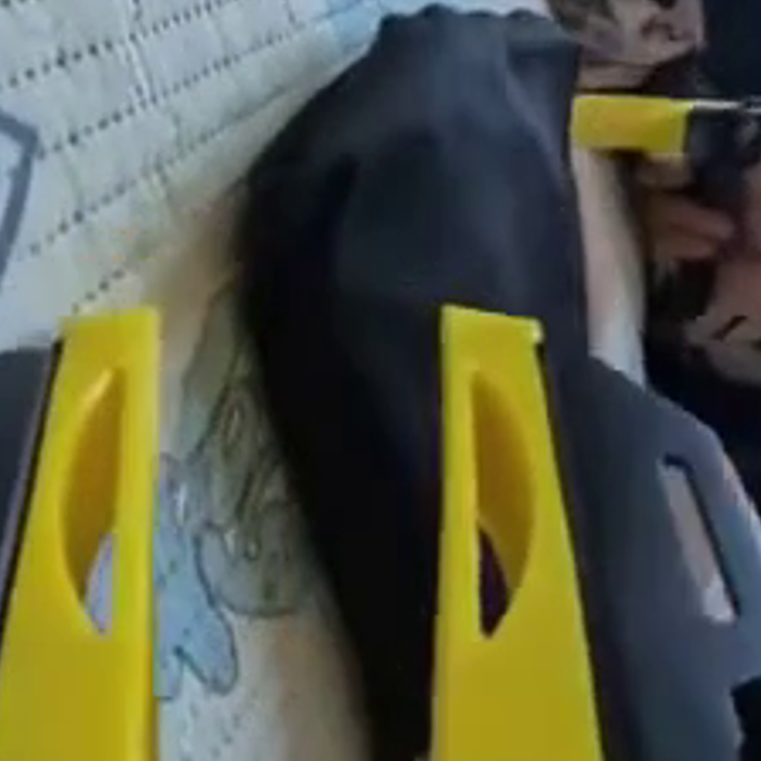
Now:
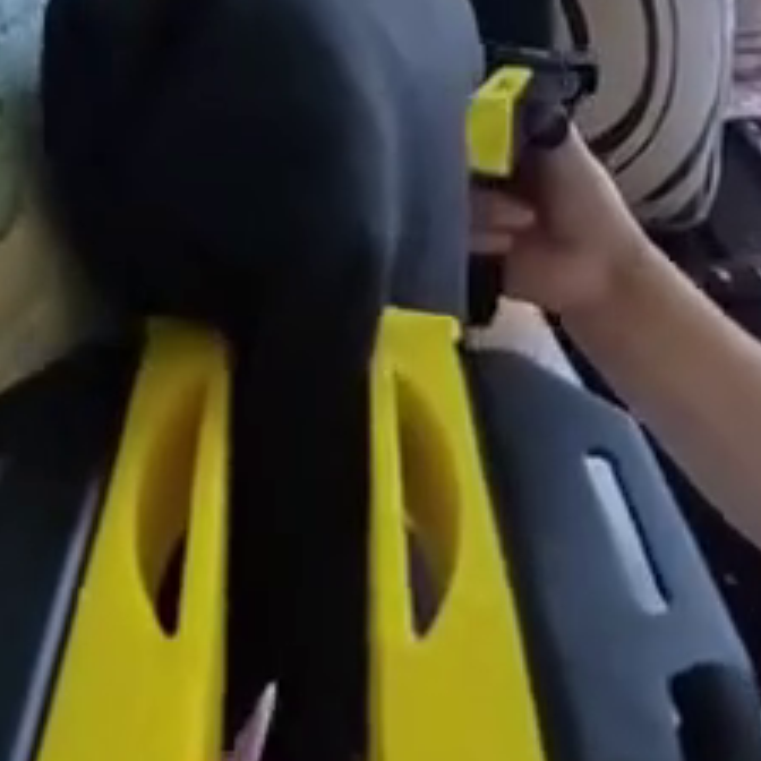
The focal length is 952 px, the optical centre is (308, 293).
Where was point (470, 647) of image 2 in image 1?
moved
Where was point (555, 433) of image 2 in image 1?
moved
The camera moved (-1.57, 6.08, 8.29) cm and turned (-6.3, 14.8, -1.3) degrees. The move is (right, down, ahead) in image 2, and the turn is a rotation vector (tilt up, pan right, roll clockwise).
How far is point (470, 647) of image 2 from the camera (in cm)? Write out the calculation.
Match in image 1: it moved, so can't triangulate
Depth ≈ 7.7 cm
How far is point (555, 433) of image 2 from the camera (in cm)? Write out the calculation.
Match in image 1: it moved, so can't triangulate
Depth ≈ 9.9 cm
